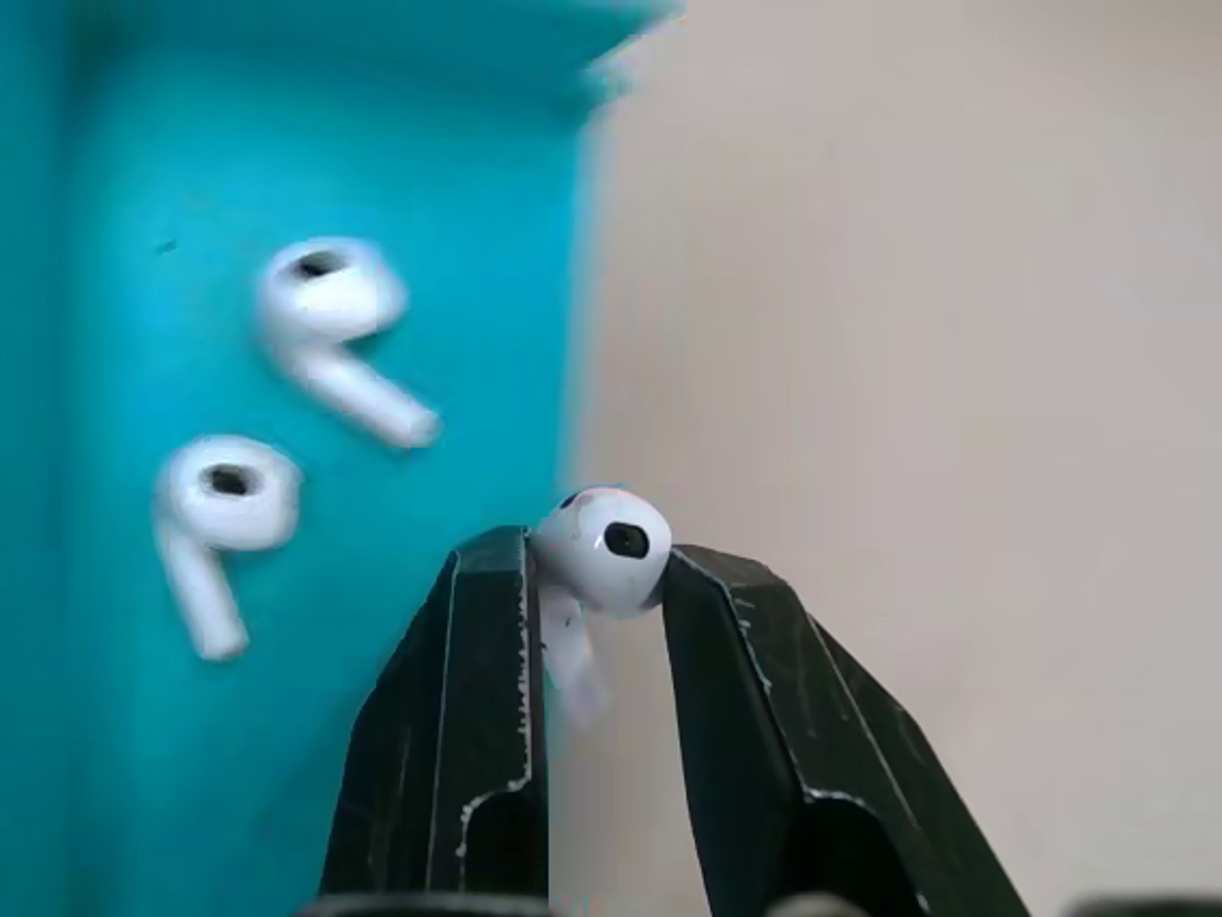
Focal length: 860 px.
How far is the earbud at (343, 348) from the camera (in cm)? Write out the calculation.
Actual span ≈ 2.7 cm
Edge pixels: (314, 239), (364, 424)
Apparent span = √((364 − 314)² + (424 − 239)²) = 192 px
Distance from the camera = focal length × actual span ÷ apparent span = 860 × 2.7 ÷ 192 = 12.1 cm
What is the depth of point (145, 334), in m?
0.118
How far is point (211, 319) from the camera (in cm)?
12.0
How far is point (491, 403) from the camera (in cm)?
13.3
